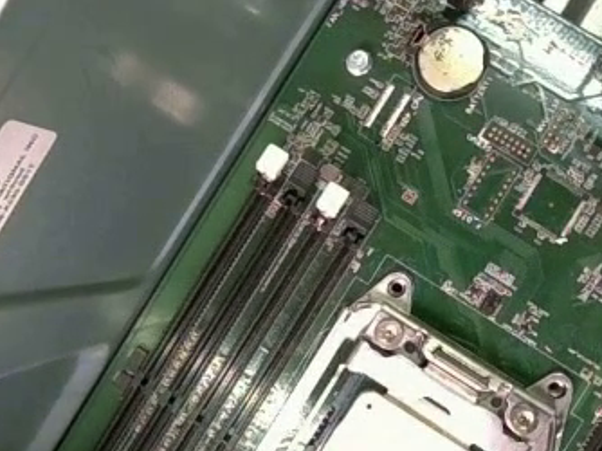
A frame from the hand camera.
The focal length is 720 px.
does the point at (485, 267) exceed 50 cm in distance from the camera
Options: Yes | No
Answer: No
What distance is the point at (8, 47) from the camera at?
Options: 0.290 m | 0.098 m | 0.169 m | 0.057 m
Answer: 0.098 m
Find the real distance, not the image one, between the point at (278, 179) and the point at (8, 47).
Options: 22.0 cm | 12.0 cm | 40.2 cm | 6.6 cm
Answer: 12.0 cm
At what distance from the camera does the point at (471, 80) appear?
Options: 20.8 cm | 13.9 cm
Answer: 20.8 cm
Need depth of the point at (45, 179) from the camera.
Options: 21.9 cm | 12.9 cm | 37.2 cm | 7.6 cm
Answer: 12.9 cm
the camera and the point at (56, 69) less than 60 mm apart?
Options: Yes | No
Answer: No
